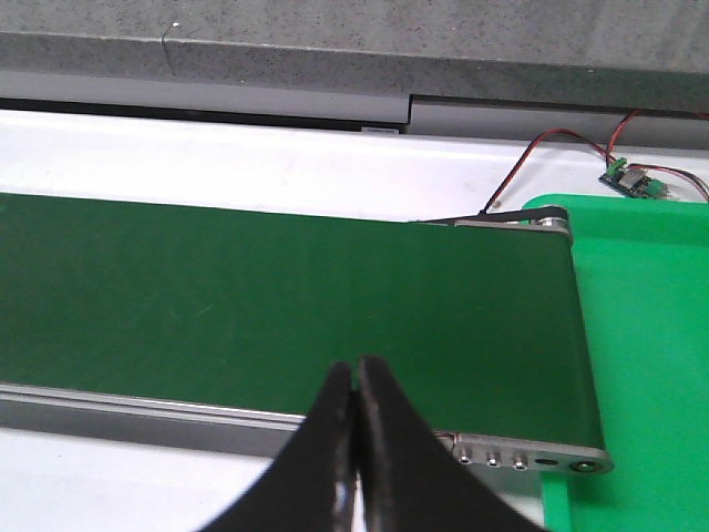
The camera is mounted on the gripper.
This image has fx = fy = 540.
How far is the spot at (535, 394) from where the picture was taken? 11.8 inches
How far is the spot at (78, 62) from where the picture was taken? 20.4 inches
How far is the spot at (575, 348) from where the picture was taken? 12.5 inches
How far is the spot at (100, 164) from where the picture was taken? 20.7 inches
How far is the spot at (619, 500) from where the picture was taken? 12.7 inches
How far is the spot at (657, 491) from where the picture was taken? 12.8 inches
